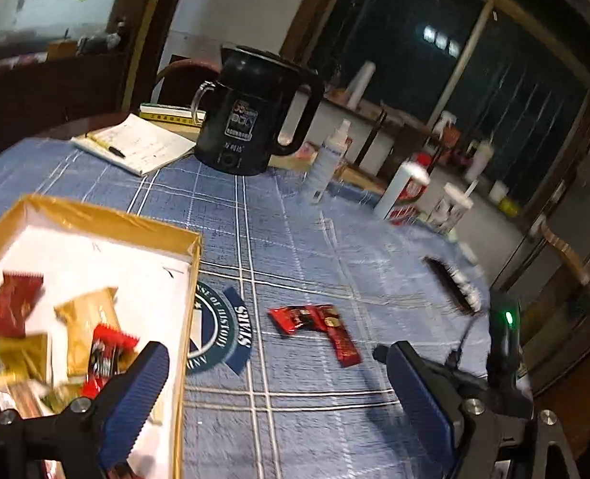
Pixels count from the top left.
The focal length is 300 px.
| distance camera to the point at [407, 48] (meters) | 1.322 |
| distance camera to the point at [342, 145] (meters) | 0.516 |
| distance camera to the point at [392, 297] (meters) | 0.434 |
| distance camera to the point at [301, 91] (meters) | 1.510 |
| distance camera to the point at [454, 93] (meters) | 1.344 |
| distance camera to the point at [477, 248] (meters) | 1.595 |
